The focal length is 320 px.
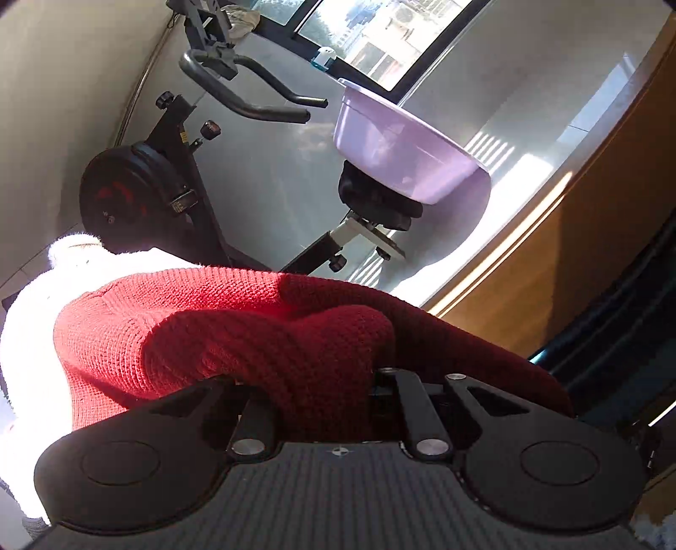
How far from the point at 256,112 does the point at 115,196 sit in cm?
53.0

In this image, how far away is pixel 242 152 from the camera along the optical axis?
1.004 m

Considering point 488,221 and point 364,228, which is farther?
point 364,228

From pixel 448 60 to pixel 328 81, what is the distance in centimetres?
46.8

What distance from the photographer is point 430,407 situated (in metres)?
0.076

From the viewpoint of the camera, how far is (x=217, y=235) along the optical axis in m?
0.846

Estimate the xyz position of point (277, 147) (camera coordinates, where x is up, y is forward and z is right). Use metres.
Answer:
(0.445, 1.000, -0.211)

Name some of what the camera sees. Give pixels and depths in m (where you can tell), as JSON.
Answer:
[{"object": "lilac basin", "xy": [406, 152]}, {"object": "exercise bike", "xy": [169, 182], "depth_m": 0.726}, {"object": "red knit sweater", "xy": [237, 334]}, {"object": "white fluffy garment", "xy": [38, 305]}]

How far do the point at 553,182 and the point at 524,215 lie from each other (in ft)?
0.322

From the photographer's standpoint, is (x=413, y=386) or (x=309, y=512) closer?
(x=309, y=512)

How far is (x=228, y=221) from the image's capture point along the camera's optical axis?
1.137 meters

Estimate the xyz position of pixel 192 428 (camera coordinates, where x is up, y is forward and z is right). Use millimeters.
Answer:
(-35, 61, -34)

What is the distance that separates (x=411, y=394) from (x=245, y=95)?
1096mm

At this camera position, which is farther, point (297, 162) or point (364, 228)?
point (297, 162)

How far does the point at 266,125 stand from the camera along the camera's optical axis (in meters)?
0.957

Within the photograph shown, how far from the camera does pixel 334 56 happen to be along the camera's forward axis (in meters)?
1.008

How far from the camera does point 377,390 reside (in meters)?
0.097

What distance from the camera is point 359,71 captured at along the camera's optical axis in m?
1.035
